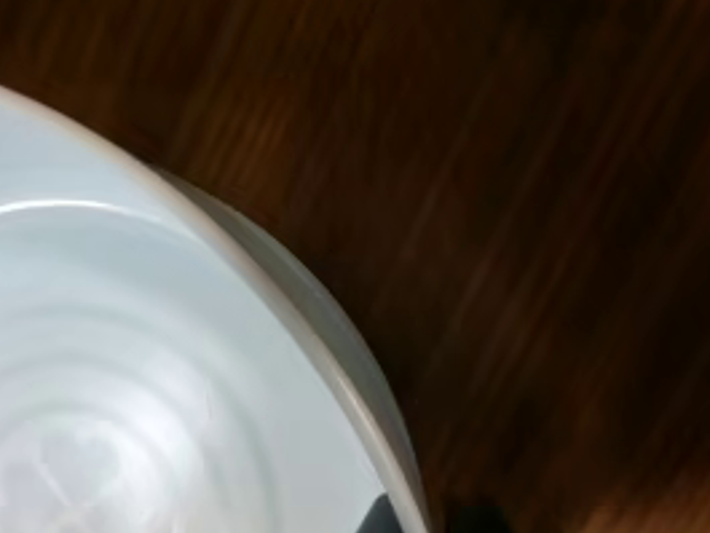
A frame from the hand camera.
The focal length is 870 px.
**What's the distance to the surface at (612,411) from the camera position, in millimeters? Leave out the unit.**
111

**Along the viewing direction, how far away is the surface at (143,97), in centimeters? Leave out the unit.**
12.0

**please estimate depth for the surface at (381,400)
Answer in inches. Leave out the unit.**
4.5

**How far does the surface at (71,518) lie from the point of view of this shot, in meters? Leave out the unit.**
0.129

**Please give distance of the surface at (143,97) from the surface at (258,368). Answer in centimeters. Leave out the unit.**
4.0

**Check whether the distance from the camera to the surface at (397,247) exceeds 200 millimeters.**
no

